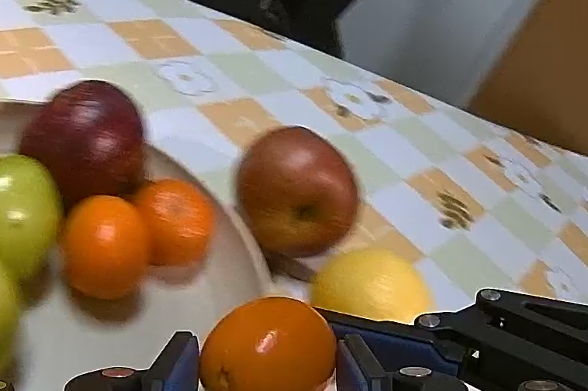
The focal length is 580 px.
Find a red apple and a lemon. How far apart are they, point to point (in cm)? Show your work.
Red apple: at (298, 188), depth ≈ 26.4 cm
Lemon: at (369, 285), depth ≈ 23.6 cm
Difference across the image ≈ 5.0 cm
Depth difference = 26.4 − 23.6 = 2.8 cm
Distance = √(difference across the image² + depth difference²) = √(5.0² + 2.8²) = 5.7 cm
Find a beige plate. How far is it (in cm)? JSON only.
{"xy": [198, 307], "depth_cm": 24.5}
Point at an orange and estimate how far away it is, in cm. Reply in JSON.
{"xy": [268, 352], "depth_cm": 15.0}
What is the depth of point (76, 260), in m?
0.209
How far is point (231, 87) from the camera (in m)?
0.407
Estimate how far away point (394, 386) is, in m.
0.111
